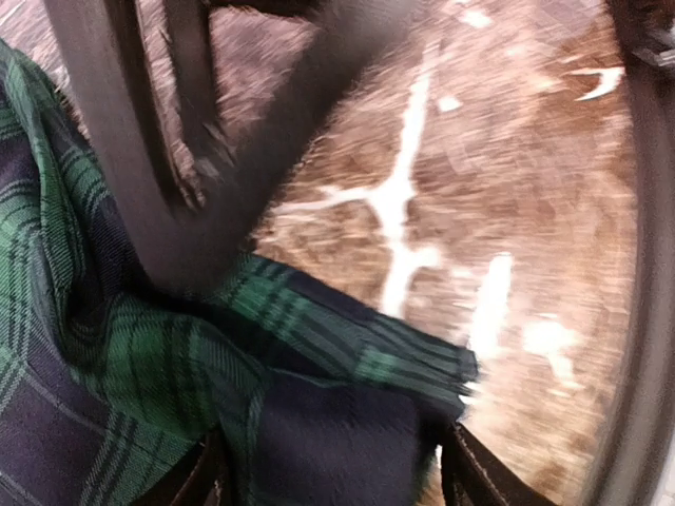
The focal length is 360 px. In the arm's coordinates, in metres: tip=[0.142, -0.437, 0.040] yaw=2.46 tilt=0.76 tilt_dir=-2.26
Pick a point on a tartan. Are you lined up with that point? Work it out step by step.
Tartan: at (120, 371)
Spot straight below the gripper: (337, 446)
Gap right in the picture ~ -0.069 m
Gap up in the picture ~ 0.019 m
Picture right, in the arm's axes = (cos(yaw), sin(yaw)) = (cos(2.46), sin(2.46)) = (-0.777, 0.630)
Picture up, in the arm's axes = (-sin(yaw), cos(yaw)) = (-0.630, -0.777)
Move = gap right * picture right + gap up * picture up = -0.069 * (-0.777, 0.630) + 0.019 * (-0.630, -0.777) = (0.042, -0.058) m
Target = tip + move = (0.142, -0.437) + (0.042, -0.058) = (0.184, -0.495) m
Distance to move = sqrt(0.042**2 + (-0.058)**2) = 0.072 m
Lined up (within 0.02 m)? 0.072 >= 0.02, so no
